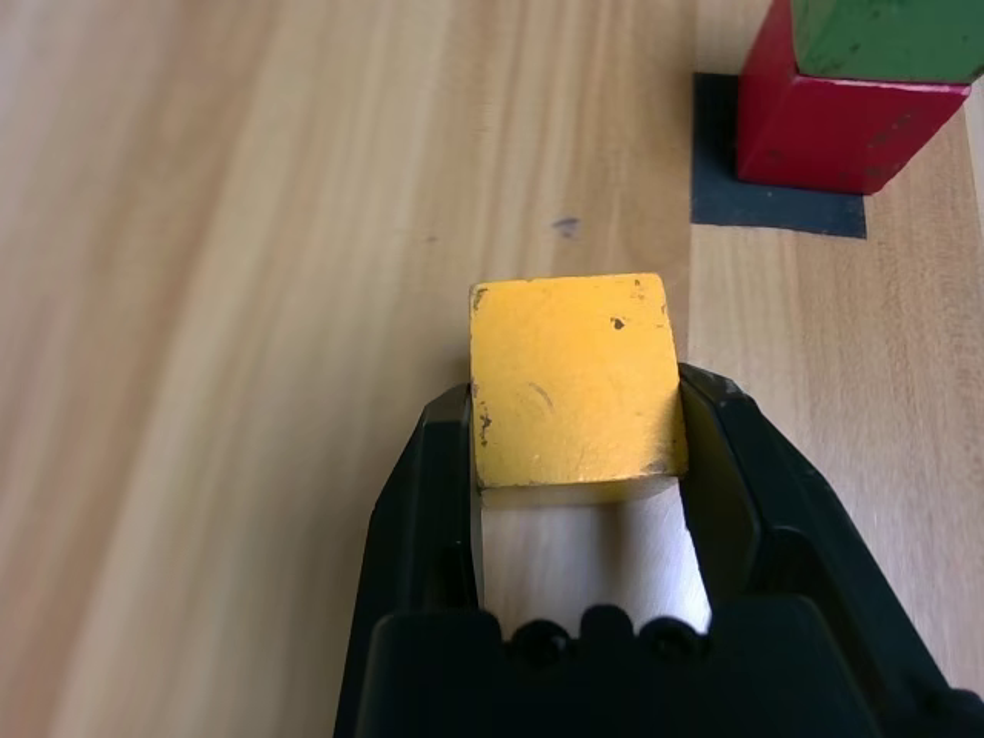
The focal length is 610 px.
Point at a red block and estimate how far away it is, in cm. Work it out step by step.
Position in the image: (811, 131)
Edge pixels: (742, 78), (908, 157)
Apparent size = √((908 - 742)² + (157 - 78)²) = 184 px
Actual size ≈ 5.4 cm
Distance = focal length · actual size / apparent size = 610 · 5.4 / 184 = 17.9 cm
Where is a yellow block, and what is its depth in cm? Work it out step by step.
Position in the image: (575, 377)
Edge pixels: (472, 396), (678, 384)
Apparent size = √((678 - 472)² + (396 - 384)²) = 206 px
Actual size ≈ 3.9 cm
Distance = focal length · actual size / apparent size = 610 · 3.9 / 206 = 11.5 cm
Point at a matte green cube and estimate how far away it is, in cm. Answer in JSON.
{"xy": [849, 39], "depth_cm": 14.2}
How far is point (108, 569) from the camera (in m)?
0.153
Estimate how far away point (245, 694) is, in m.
0.144
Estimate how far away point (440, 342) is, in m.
0.171
